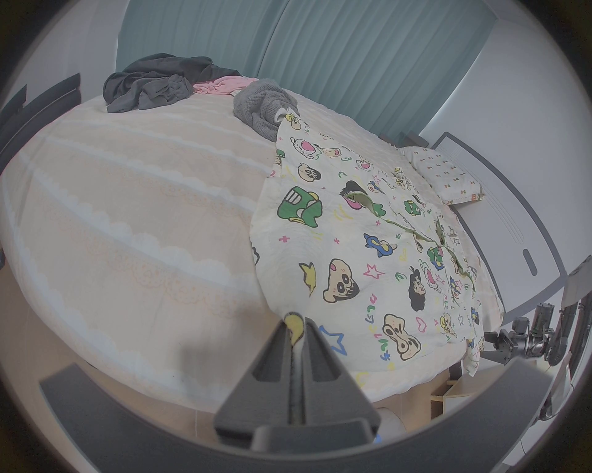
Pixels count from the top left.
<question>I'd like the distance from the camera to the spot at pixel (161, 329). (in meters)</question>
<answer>Roughly 0.072m</answer>
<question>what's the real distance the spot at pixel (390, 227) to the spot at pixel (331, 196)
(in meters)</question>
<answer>Roughly 0.111m</answer>
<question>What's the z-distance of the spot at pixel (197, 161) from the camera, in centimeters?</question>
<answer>Roughly 16.3cm</answer>
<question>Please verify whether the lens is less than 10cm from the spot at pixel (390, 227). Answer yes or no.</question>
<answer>No</answer>
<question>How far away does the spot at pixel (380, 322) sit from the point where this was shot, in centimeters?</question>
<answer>Roughly 12.0cm</answer>
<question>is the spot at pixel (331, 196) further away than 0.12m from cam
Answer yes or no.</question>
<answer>Yes</answer>
